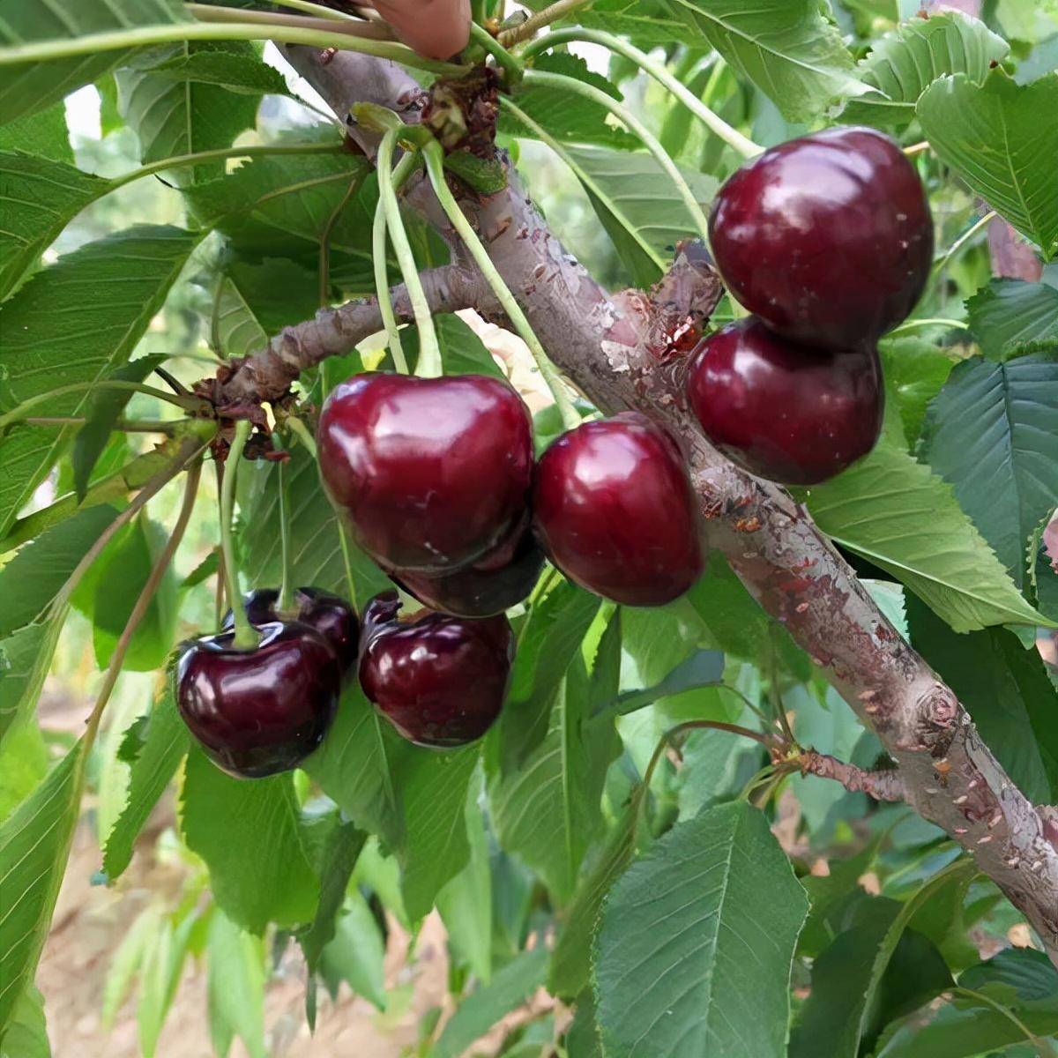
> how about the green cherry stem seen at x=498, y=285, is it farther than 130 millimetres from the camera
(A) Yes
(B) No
A
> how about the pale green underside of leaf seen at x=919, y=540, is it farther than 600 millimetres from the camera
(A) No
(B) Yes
A
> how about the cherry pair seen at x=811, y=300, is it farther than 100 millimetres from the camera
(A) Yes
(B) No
A
